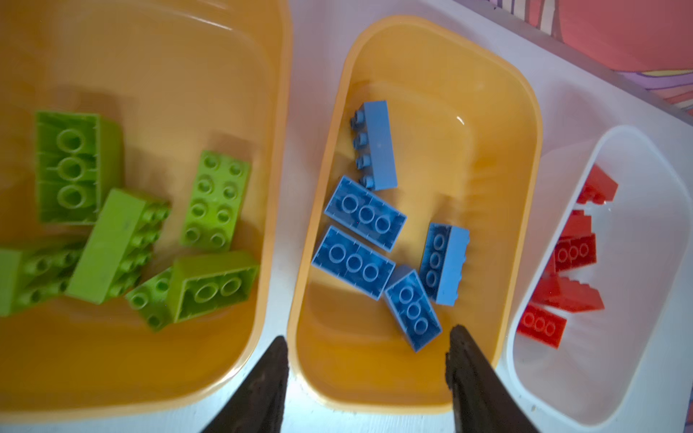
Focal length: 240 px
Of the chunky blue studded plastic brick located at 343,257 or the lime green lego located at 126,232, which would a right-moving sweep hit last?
The chunky blue studded plastic brick
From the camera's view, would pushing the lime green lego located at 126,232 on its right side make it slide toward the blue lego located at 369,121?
No
